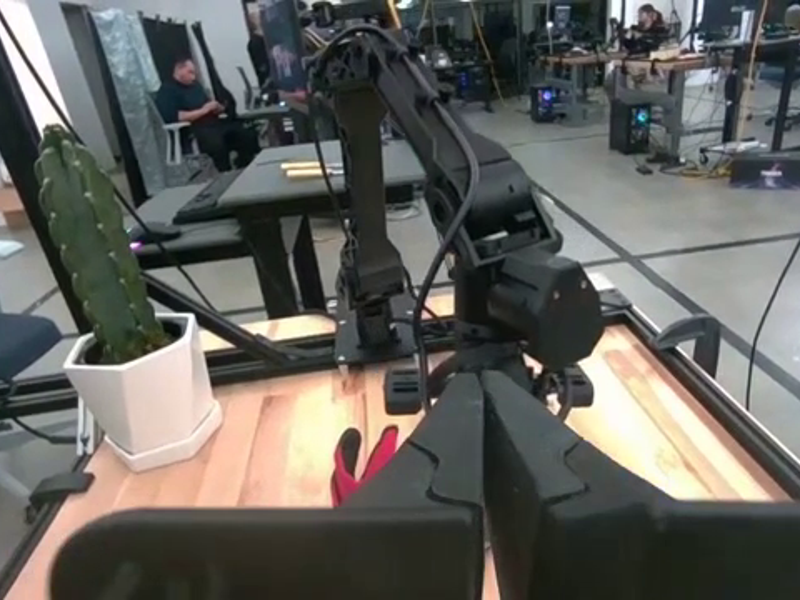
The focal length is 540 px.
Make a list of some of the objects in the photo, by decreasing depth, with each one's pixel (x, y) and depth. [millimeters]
black box: [542, 97], 6683 mm
black computer tower: [629, 134], 5183 mm
desk: [672, 100], 4836 mm
black table: [270, 225], 1192 mm
desk: [217, 240], 1172 mm
desk: [262, 195], 1137 mm
white hexagonal pot: [159, 409], 587 mm
green cactus: [80, 209], 517 mm

